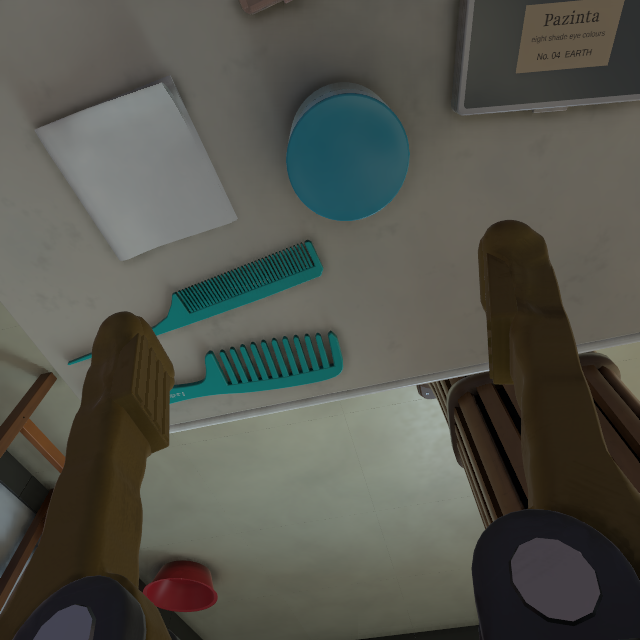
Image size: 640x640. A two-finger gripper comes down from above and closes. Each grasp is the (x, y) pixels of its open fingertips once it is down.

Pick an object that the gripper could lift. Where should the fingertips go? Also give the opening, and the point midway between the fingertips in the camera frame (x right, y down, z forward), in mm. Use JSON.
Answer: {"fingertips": [[272, 170], [418, 122]], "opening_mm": 82, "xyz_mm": [13, -94, 232]}

